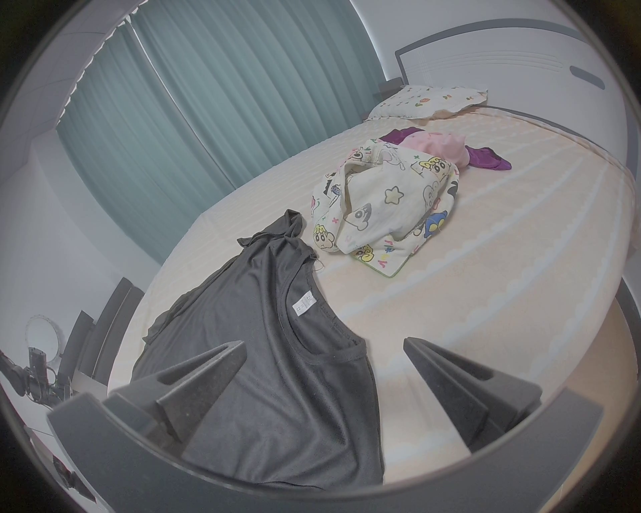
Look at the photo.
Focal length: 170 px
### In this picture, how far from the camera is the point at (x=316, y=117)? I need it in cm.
Looks like 123.8 cm.

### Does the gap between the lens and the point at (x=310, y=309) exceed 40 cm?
no

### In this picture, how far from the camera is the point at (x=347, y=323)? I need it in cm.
The camera is 18.9 cm from the point at (x=347, y=323).

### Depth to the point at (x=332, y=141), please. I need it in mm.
The depth is 953 mm.

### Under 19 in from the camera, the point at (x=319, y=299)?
yes

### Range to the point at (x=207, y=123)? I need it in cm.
Looks like 108.1 cm.

